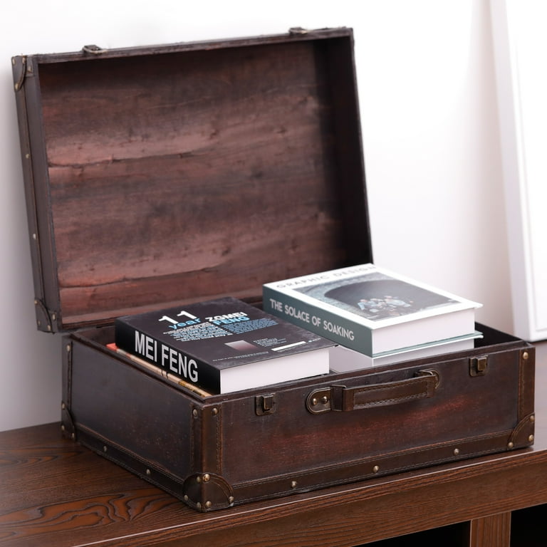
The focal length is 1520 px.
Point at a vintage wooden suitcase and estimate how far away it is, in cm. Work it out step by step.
Location: (230, 228)
Endpoints: (66, 53), (387, 470)
Apparent span = sqrt((387 - 66)**2 + (470 - 53)**2) = 526 px
Actual span ~ 74.8 cm
Distance = focal length * actual span / apparent span = 1520 * 74.8 / 526 = 216.2 cm
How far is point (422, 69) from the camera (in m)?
2.406
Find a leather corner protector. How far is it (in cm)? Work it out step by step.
Location: (207, 492)
Endpoints: (183, 487), (233, 497)
Apparent span = sqrt((233 - 183)**2 + (497 - 487)**2) = 51 px
Actual span ~ 6.2 cm
Distance = focal length * actual span / apparent span = 1520 * 6.2 / 51 = 184.8 cm
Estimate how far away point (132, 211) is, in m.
2.206
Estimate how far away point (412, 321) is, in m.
1.975
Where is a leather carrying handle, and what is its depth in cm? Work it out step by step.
Location: (374, 394)
Endpoints: (307, 404), (438, 384)
Apparent span = sqrt((438 - 307)**2 + (404 - 384)**2) = 133 px
Actual span ~ 16.6 cm
Distance = focal length * actual span / apparent span = 1520 * 16.6 / 133 = 189.7 cm
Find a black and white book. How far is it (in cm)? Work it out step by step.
Location: (370, 308)
Endpoints: (263, 295), (474, 321)
Apparent span = sqrt((474 - 263)**2 + (321 - 295)**2) = 213 px
Actual span ~ 28.4 cm
Distance = focal length * actual span / apparent span = 1520 * 28.4 / 213 = 202.7 cm
